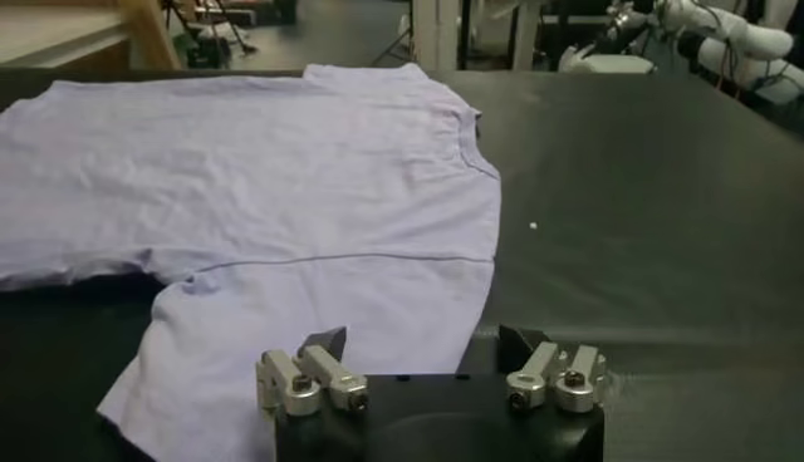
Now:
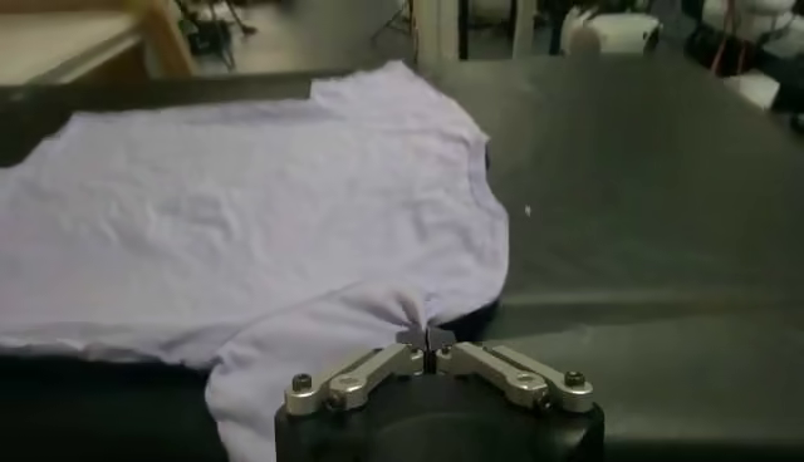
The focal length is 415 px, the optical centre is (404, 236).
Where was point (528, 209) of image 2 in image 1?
[533, 224]
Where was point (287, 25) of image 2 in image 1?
[289, 47]
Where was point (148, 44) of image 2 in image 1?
[134, 43]
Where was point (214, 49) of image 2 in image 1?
[212, 64]
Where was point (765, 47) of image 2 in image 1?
[759, 92]
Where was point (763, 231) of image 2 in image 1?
out of view
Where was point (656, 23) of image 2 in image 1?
[650, 65]
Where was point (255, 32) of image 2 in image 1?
[256, 51]
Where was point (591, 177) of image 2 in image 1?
[602, 190]
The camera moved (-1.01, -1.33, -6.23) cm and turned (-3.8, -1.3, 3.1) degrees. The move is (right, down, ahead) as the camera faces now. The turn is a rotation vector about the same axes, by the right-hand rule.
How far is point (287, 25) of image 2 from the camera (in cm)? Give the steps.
Match in image 1: (289, 47)
Lens distortion: small
Corrected for the turn = (289, 47) rotated by (3.8, 1.3, -3.1) degrees = (284, 21)
Shift in y = 21 - 25 = -4 px, too small to triangulate
Depth ≈ 383.3 cm
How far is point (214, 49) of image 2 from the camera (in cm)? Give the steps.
Match in image 1: (212, 64)
Lens distortion: small
Corrected for the turn = (212, 64) rotated by (3.8, 1.3, -3.1) degrees = (208, 44)
Shift in x = 208 - 214 = -6 px, too small to triangulate
Depth ≈ 343.5 cm
